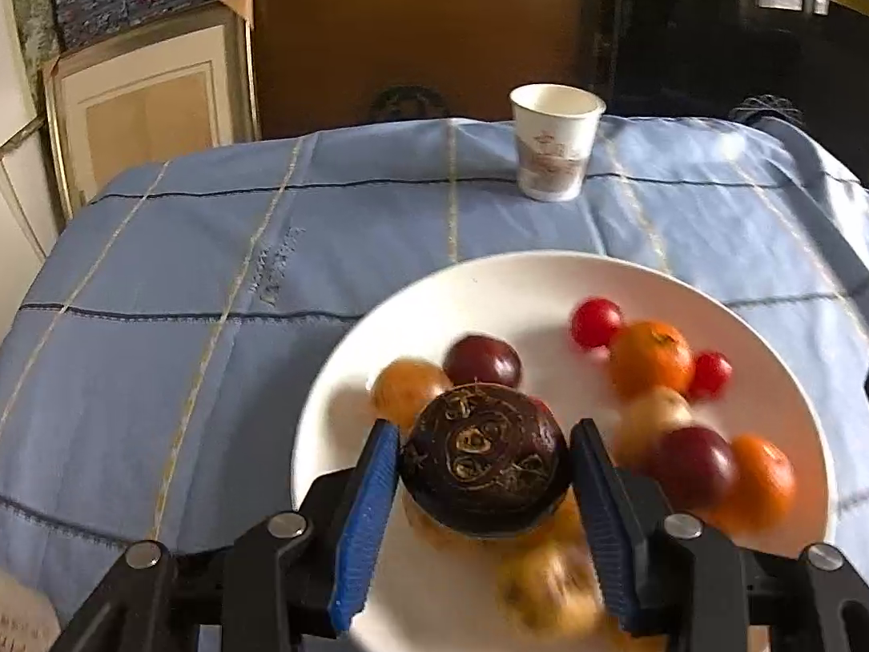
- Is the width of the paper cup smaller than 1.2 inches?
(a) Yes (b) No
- (b) No
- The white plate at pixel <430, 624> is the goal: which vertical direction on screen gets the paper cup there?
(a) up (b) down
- (b) down
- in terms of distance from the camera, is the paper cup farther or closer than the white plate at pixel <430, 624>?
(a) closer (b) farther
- (b) farther
